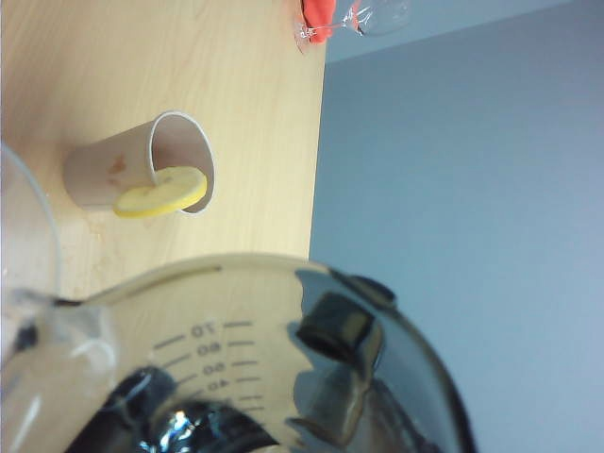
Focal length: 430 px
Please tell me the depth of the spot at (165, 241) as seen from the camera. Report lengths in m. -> I'd estimate 0.42 meters.
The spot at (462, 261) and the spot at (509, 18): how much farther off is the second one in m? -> My estimate is 0.39 meters.
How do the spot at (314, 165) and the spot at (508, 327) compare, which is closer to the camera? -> The spot at (314, 165) is in front.
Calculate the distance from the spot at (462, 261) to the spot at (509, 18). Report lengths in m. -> About 1.22 meters.
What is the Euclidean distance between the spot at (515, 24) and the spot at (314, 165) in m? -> approx 1.64 meters
